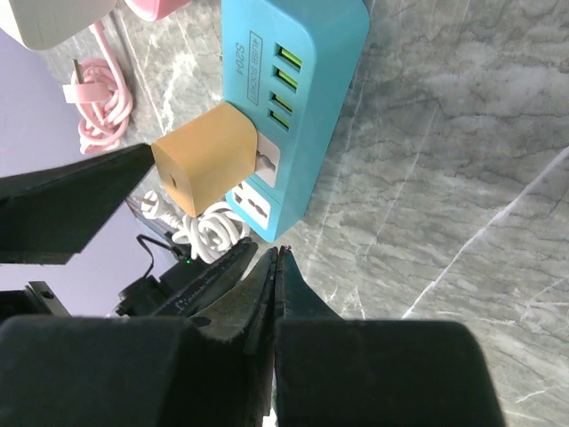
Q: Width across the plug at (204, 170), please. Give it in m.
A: 0.038 meters.
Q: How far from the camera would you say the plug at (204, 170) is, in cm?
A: 15.5 centimeters.
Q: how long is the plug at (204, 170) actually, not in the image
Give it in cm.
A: 5.5 centimeters.
